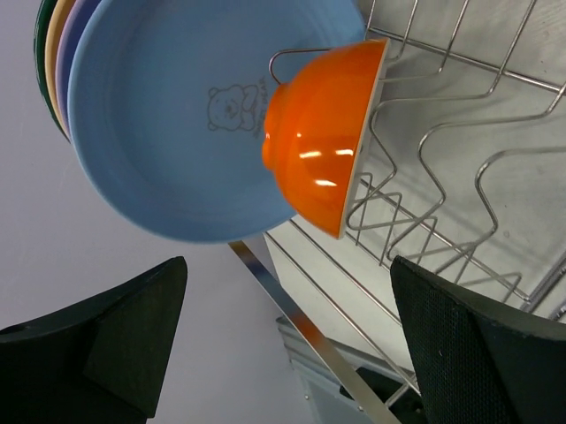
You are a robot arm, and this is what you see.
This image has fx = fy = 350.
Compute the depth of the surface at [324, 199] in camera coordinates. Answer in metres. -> 0.173
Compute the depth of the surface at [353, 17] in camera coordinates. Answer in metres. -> 0.211
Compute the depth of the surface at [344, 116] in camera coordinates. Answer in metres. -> 0.160
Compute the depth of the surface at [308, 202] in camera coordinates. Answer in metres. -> 0.183
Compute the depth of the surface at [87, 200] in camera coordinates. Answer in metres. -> 0.453
